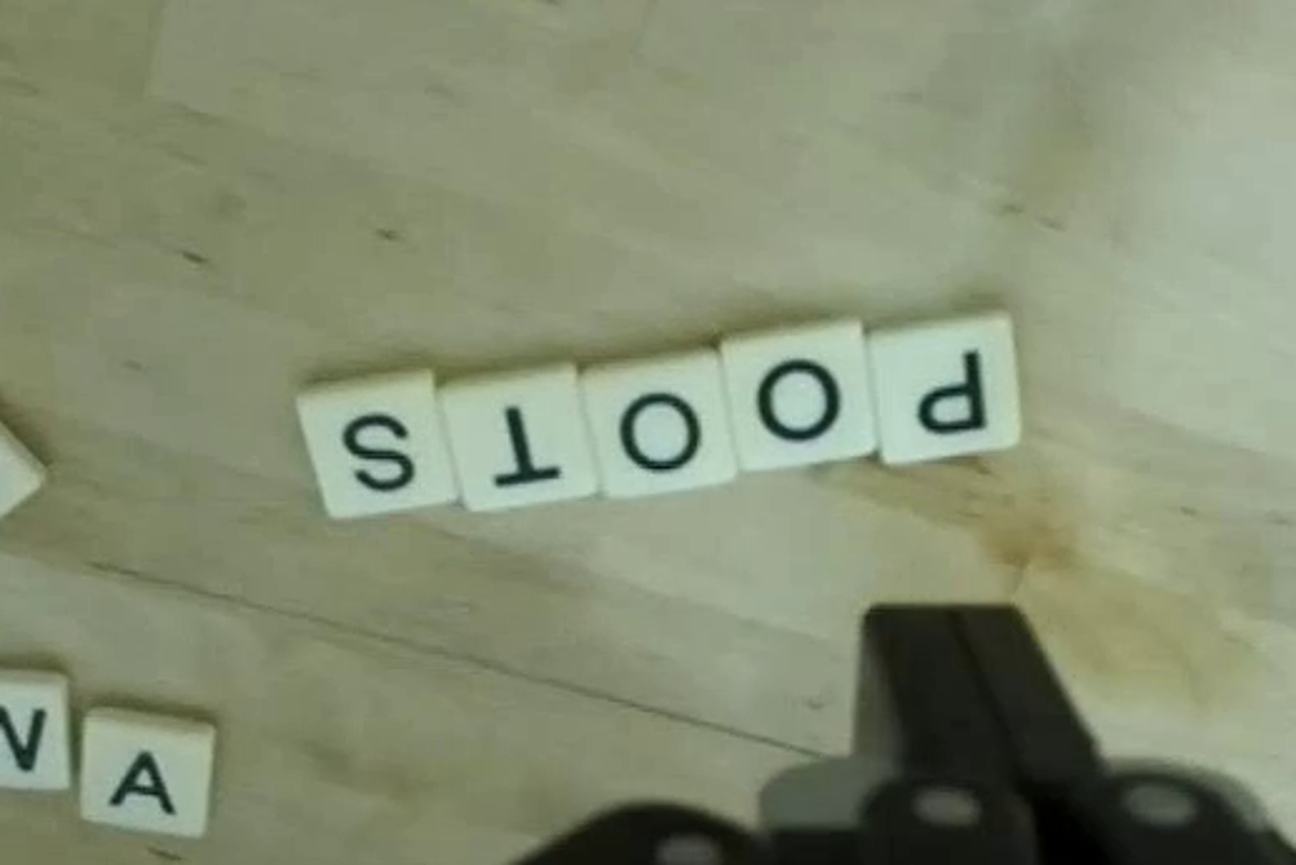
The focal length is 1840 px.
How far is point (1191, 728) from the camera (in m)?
0.268
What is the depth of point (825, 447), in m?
0.243
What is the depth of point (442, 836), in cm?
27.9
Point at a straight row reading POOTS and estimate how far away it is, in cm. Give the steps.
Pixel: (660, 427)
Opposite edges: (312, 458), (1016, 377)
Span in pixels = sqrt((1016 - 312)^2 + (458 - 377)^2) = 709 px
Actual span ≈ 9.3 cm
Distance from the camera = focal length * actual span / span in pixels = 1840 * 9.3 / 709 = 24.1 cm
